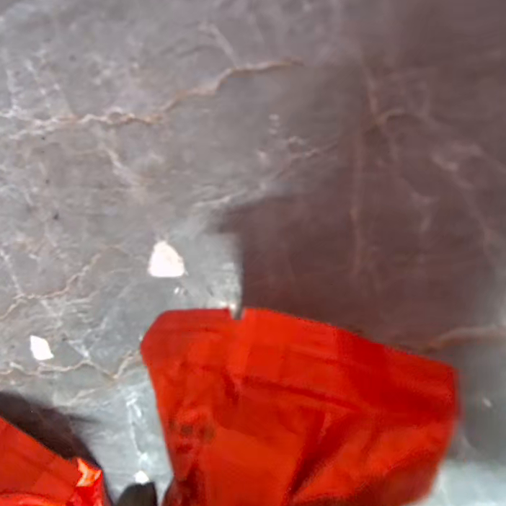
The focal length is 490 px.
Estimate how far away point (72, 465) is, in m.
0.131
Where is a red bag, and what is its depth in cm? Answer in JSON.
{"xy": [310, 420], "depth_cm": 7.3}
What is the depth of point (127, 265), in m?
0.114
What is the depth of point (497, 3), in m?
0.076
